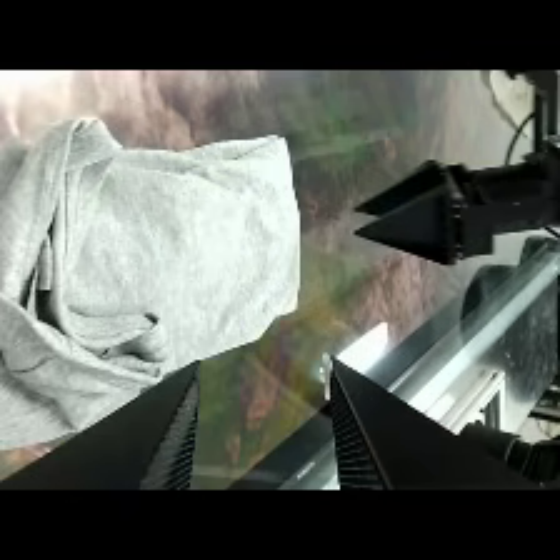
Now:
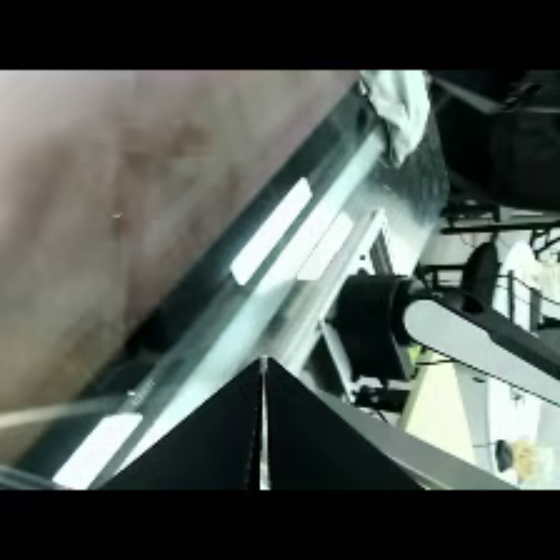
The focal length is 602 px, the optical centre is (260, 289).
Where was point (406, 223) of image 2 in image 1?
[517, 391]
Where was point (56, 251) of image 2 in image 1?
[289, 339]
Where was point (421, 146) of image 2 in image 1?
[541, 327]
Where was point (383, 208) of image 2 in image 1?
[503, 372]
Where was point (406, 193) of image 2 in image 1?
[522, 365]
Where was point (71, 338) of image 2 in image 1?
[278, 406]
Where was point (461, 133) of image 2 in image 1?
out of view
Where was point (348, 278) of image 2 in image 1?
[467, 425]
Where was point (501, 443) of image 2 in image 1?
out of view
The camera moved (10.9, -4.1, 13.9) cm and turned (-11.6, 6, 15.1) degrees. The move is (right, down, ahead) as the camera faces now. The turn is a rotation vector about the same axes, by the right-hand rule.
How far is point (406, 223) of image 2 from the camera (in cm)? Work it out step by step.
In image 1: (517, 391)
Lens distortion: small
Without the rotation = (517, 391) rotated by (11.6, -6, -15.1) degrees = (446, 209)
Parallax in x = 446 - 406 = 40 px
Pixels from centre = 446 - 260 = 186 px
Depth = (focal length * move right - pixels from centre * move ahead) / parallax = (602 * 10.9 - 186 * 13.9) / 40 = (6561.8 - 2585.4) / 40 = 3976.4 / 40 = 99.4 cm
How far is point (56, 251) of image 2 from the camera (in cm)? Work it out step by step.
In image 1: (289, 339)
Lens distortion: small
Without the rotation = (289, 339) rotated by (11.6, -6, -15.1) degrees = (222, 217)
Parallax in x = 222 - 56 = 166 px
Pixels from centre = 222 - 260 = -38 px
Depth = (focal length * move right - pixels from centre * move ahead) / parallax = (602 * 10.9 - (-38) * 13.9) / 166 = (6561.8 - (-528.2)) / 166 = 7090 / 166 = 42.7 cm
